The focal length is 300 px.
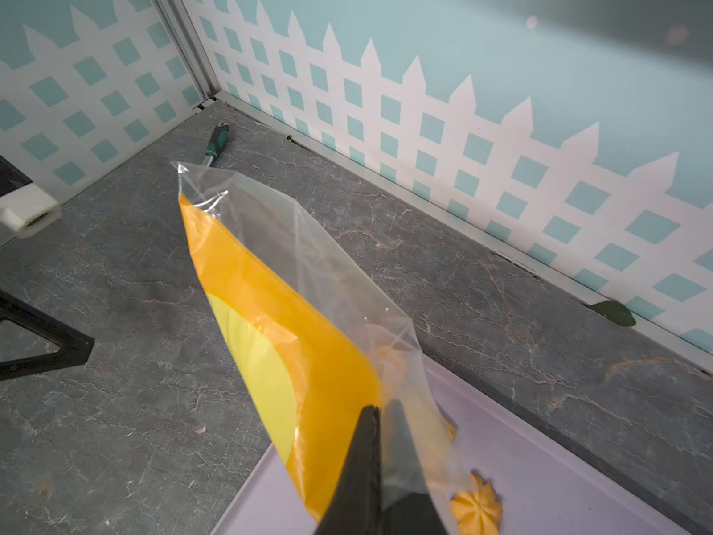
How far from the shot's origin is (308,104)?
0.476 m

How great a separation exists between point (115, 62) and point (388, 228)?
0.501m

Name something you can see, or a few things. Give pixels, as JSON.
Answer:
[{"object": "clear ziploc bag", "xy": [289, 324]}]

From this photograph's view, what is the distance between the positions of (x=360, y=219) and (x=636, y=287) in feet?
1.120

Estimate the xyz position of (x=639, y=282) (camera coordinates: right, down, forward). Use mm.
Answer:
(324, 16, 321)

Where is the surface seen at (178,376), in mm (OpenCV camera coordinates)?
(-186, 107, 333)

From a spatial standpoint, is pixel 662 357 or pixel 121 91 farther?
pixel 121 91

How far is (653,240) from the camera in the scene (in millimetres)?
284

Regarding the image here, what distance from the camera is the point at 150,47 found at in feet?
1.690

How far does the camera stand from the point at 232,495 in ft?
0.917

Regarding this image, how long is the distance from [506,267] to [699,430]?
221 millimetres

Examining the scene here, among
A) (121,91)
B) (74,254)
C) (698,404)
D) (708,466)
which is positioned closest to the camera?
(708,466)

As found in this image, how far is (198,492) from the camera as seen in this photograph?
28.3cm

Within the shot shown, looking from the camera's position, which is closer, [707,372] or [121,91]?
[707,372]

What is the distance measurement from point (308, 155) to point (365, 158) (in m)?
0.090

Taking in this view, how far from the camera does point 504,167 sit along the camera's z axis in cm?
33.5

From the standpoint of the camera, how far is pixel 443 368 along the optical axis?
0.986ft

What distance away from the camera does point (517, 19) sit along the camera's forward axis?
237mm
